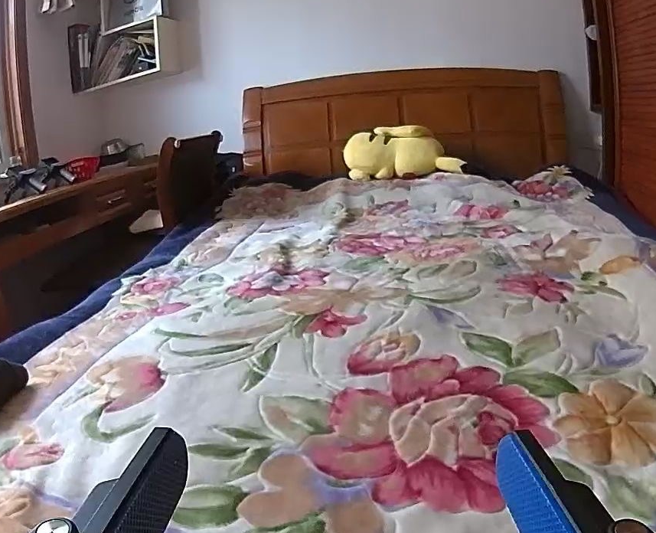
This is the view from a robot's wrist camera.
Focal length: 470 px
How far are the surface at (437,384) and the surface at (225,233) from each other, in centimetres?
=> 99 cm
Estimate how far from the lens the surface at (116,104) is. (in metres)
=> 2.31 m
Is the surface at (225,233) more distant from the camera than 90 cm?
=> yes
